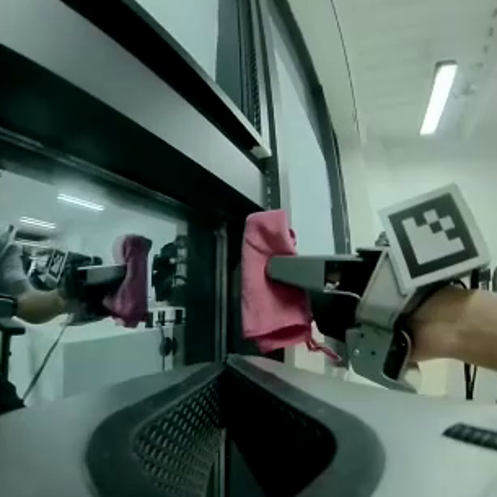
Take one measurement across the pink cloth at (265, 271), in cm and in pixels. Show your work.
Physical size ≈ 15.0 cm
Edge pixels: (249, 217), (288, 346)
Size in pixels = √((288 − 249)² + (346 − 217)²) = 135 px
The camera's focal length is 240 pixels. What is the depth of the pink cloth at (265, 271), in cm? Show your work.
Distance = focal length × physical size / size in pixels = 240 × 15.0 / 135 = 26.7 cm
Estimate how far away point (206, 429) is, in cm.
8.6
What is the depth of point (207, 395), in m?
0.088
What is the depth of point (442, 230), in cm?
14.1
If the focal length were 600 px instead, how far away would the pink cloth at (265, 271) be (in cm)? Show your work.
Distance = focal length × physical size / size in pixels = 600 × 15.0 / 135 = 66.7 cm
